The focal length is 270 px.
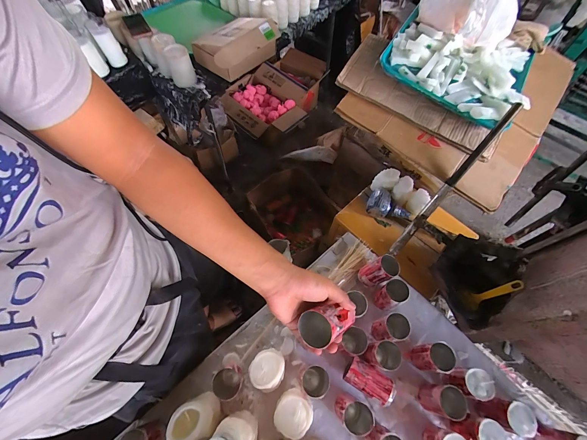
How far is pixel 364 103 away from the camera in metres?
0.68

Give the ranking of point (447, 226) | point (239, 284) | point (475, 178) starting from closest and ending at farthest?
point (475, 178), point (447, 226), point (239, 284)

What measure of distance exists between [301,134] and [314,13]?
0.66m

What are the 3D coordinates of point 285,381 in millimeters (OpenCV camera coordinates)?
(-17, 345, 573)

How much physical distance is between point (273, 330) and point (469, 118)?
2.231ft

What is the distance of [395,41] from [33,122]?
0.77m

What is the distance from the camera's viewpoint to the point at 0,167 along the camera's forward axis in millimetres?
205

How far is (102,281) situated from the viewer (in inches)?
11.41

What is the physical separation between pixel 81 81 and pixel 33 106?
44 millimetres

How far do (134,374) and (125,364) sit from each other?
2.2cm

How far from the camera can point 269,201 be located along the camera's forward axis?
1518mm

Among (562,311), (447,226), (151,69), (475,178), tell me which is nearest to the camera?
(562,311)

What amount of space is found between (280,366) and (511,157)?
72.4cm

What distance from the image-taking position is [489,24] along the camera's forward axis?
0.67 m

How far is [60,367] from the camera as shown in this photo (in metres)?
0.27

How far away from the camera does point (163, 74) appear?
99.7 centimetres

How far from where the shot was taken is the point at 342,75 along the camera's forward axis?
2.217 feet

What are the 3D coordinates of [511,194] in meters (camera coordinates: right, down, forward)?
(1.309, -0.151, 1.617)

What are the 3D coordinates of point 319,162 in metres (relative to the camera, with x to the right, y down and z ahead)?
(0.137, -0.301, 1.399)

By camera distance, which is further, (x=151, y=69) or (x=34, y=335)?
(x=151, y=69)

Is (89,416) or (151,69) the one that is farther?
(151,69)

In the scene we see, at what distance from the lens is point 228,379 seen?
578mm

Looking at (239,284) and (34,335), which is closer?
(34,335)
